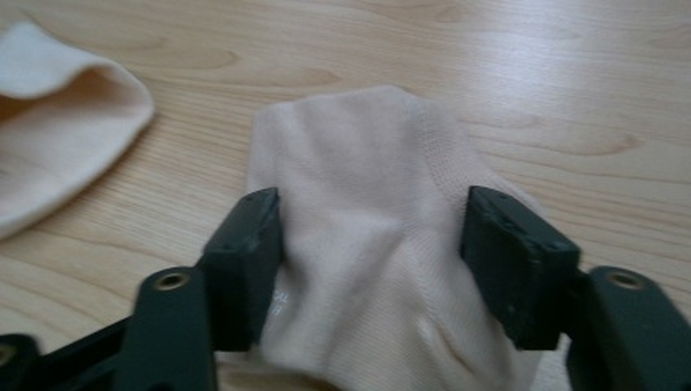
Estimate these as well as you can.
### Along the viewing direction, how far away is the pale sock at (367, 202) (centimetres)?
10.0 cm

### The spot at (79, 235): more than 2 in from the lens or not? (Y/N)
Y

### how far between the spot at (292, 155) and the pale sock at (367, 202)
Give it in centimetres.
3.1 cm

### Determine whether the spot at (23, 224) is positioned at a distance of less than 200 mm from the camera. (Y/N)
Y

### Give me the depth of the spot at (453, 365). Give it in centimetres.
8.2 cm

